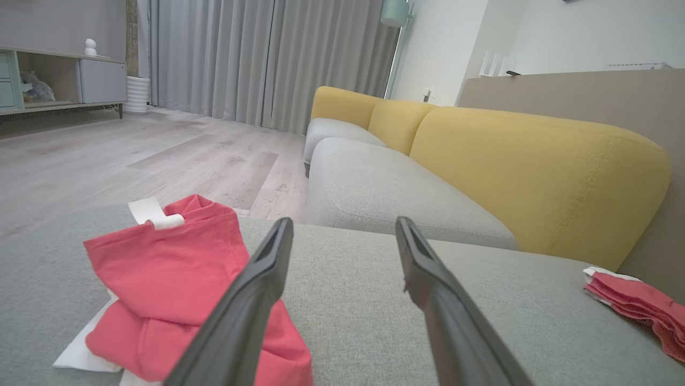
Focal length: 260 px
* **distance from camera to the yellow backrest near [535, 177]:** 0.754 m
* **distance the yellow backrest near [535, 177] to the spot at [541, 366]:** 0.676 m
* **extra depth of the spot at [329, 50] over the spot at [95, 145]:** 1.661 m
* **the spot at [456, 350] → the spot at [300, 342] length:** 0.153 m
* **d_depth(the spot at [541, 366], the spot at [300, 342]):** 0.055 m
